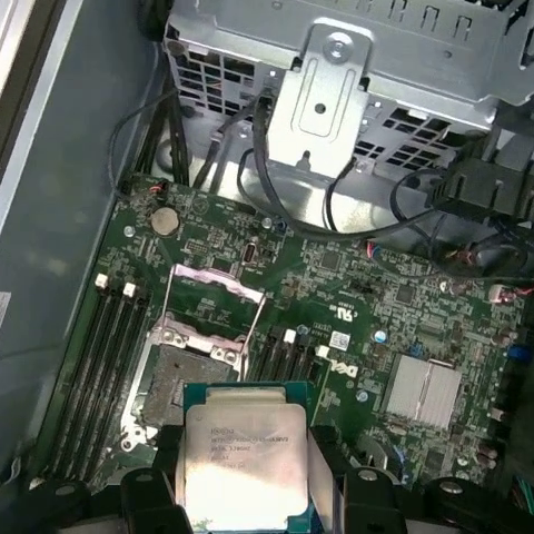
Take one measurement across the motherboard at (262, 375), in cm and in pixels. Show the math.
Actual size ≈ 30.4 cm
Edges: (75, 321), (486, 440)
Size in the image = √((486 − 75)² + (440 − 321)²) = 428 px
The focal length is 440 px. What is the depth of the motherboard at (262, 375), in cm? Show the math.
Depth = focal length × actual size ÷ size in the image = 440 × 30.4 ÷ 428 = 31.3 cm
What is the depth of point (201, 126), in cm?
34.7
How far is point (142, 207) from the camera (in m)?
0.326
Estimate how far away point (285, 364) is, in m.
0.310
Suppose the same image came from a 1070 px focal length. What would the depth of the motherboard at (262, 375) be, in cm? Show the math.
Depth = focal length × actual size ÷ size in the image = 1070 × 30.4 ÷ 428 = 76.0 cm
